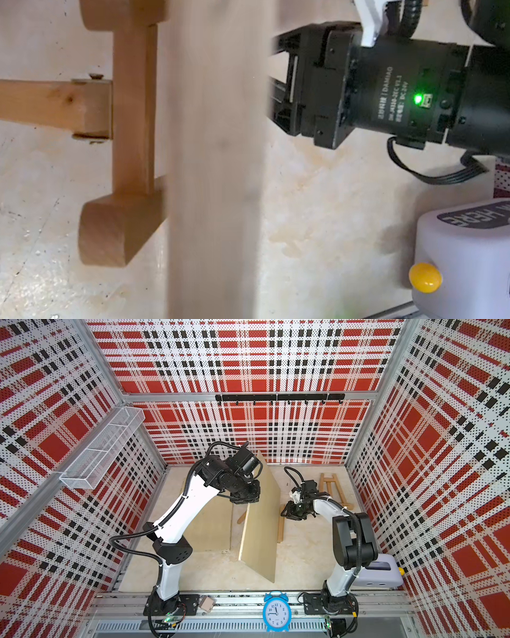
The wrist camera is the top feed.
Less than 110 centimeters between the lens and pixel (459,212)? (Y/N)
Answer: Y
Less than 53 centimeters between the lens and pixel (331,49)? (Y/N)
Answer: Y
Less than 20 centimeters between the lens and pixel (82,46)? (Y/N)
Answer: N
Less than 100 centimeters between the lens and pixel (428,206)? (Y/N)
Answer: Y
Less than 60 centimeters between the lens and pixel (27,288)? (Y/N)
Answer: Y
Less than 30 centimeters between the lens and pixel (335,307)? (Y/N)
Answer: N
